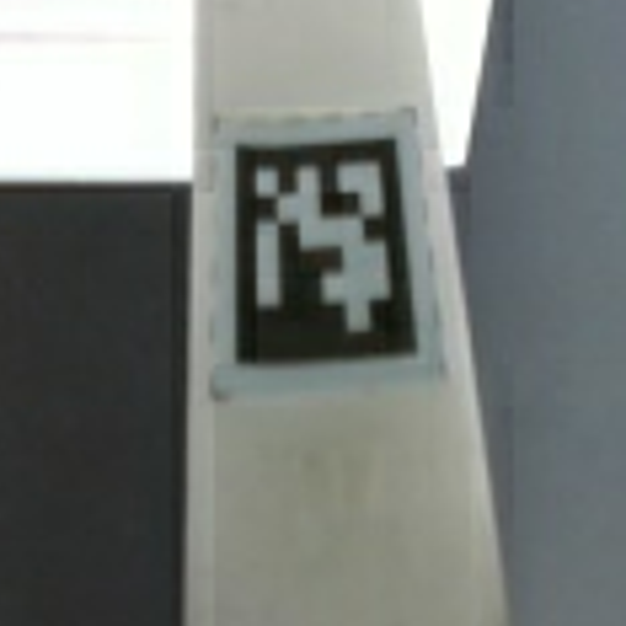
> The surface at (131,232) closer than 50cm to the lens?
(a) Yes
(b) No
(a) Yes
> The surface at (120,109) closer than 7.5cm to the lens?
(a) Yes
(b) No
(b) No
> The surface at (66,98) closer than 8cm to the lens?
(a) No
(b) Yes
(a) No
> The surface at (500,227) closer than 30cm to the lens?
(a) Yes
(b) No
(a) Yes
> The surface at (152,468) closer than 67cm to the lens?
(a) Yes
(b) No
(a) Yes
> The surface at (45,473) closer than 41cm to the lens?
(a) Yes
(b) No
(a) Yes
